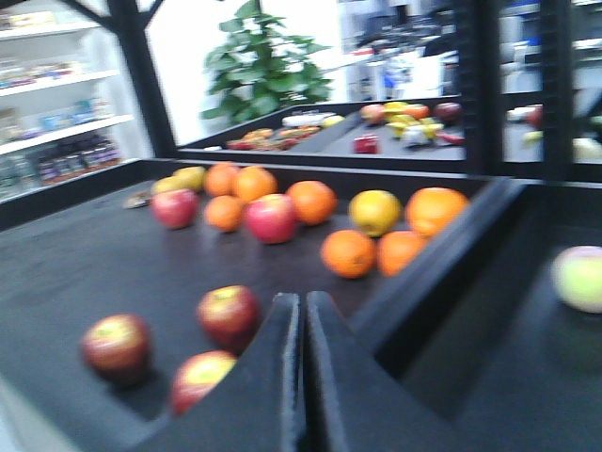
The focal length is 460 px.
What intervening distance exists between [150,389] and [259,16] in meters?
2.72

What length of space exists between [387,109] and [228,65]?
150.6 cm

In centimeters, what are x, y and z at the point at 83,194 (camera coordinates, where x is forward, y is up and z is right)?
(139.4, 5.4, -64.9)

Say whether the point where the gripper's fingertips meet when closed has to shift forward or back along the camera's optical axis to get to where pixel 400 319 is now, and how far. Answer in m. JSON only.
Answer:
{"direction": "forward", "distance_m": 0.364}

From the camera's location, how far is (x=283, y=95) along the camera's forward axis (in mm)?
2849

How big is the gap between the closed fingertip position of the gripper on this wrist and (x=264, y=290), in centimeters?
61.2

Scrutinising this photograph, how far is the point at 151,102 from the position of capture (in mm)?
1471

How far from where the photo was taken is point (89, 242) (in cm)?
104.9

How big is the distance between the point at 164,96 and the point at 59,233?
0.56 m

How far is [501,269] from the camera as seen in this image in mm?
654

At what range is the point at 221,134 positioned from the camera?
1766 mm

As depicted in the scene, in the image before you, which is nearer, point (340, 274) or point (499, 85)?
point (340, 274)

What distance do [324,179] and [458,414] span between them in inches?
27.27

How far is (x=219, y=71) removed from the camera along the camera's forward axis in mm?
3020

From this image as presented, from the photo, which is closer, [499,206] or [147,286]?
[499,206]

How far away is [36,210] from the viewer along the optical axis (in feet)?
4.26

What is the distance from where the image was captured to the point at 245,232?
3.186 ft

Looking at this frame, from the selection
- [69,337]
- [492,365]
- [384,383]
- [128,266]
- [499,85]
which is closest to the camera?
[384,383]

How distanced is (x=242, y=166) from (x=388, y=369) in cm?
85.0

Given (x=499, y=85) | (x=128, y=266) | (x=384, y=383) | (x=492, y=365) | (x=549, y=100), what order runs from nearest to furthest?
1. (x=384, y=383)
2. (x=492, y=365)
3. (x=549, y=100)
4. (x=499, y=85)
5. (x=128, y=266)

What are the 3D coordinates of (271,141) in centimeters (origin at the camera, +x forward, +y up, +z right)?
(174.6, 26.6, -11.1)

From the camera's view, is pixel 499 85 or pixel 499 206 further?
pixel 499 85

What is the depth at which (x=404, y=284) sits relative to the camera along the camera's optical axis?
0.54 metres

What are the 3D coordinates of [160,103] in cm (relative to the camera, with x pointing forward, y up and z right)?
(147.8, 34.7, -44.5)

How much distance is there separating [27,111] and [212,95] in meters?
1.16

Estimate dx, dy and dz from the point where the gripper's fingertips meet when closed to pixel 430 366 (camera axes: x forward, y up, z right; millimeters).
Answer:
(379, -135, 138)

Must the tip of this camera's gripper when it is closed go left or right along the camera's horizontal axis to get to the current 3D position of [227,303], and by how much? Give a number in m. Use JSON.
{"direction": "left", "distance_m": 0.088}
